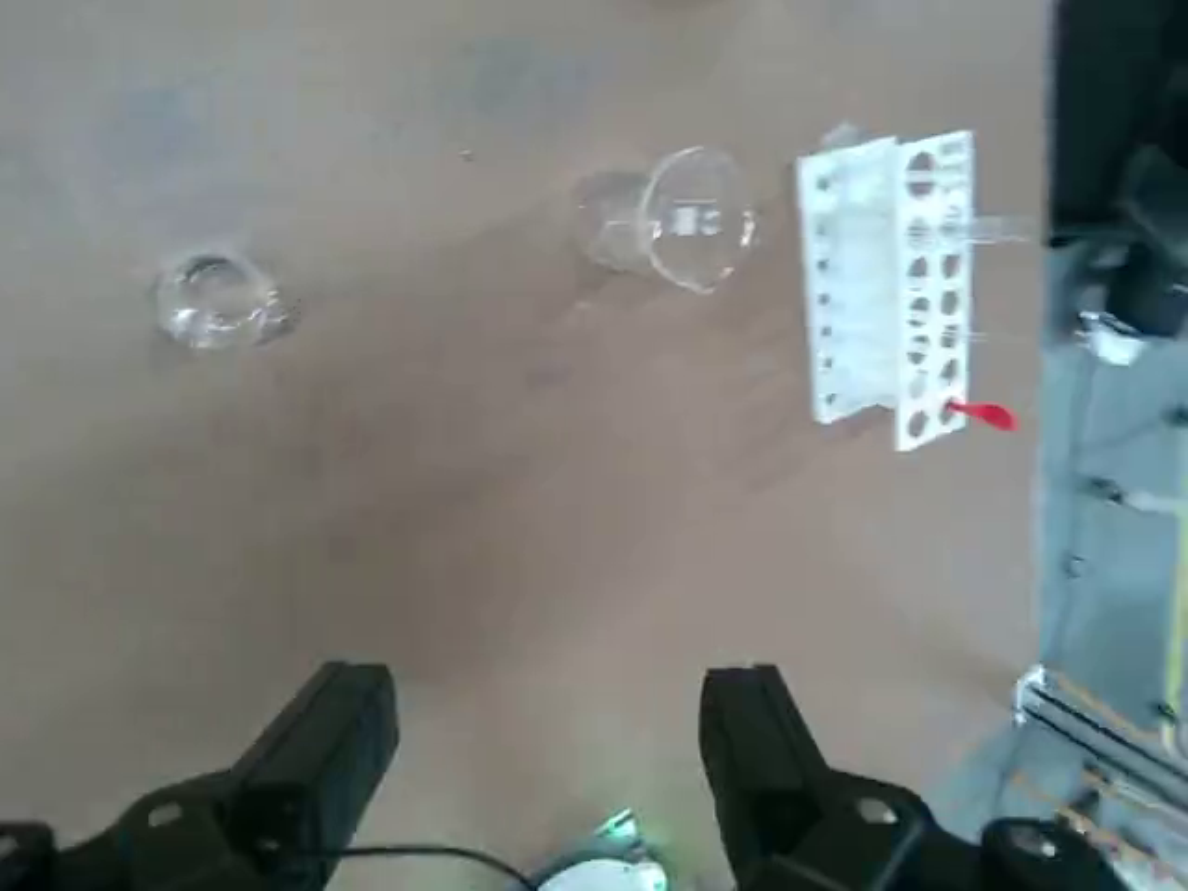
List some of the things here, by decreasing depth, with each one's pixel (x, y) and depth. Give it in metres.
white test tube rack: [888, 223], 0.499 m
clear plastic cup: [689, 221], 0.462 m
clear plastic cup: [205, 301], 0.398 m

